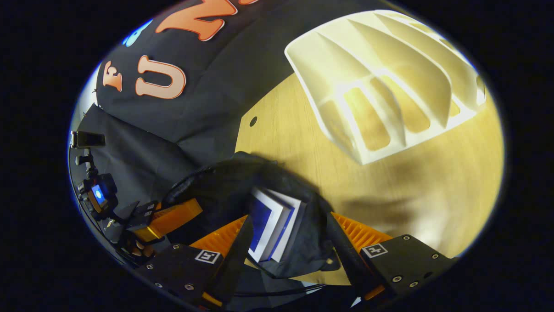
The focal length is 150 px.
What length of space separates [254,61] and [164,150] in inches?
31.92

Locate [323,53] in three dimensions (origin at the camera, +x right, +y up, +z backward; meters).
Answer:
(0.085, 0.223, -0.205)

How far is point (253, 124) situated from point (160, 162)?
2.119 ft

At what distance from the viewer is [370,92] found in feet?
0.774

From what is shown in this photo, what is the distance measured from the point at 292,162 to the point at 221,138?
28.00 inches

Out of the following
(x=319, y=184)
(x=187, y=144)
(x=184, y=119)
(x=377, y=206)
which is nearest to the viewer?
(x=377, y=206)

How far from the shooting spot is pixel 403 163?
0.159 metres

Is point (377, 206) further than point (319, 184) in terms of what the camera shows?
No

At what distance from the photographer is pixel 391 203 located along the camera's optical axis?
0.154 metres

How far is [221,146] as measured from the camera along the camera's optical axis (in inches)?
38.32

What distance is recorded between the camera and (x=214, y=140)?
925mm

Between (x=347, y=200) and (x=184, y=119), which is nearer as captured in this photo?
(x=347, y=200)

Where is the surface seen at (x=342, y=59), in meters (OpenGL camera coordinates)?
(0.126, 0.219, -0.212)

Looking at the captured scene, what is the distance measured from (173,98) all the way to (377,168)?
84.5cm

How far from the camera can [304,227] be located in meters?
0.211

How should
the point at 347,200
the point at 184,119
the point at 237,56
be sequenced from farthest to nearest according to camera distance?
the point at 184,119, the point at 237,56, the point at 347,200

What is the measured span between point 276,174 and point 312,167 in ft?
0.250

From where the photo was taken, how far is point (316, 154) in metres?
0.304

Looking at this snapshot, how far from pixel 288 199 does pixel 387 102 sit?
0.277 metres

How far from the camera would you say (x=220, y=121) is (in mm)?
785

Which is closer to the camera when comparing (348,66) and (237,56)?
(348,66)

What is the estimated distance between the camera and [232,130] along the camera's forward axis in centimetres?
86.9

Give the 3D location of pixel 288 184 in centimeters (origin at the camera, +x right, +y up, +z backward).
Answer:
(2.3, -6.1, -27.7)
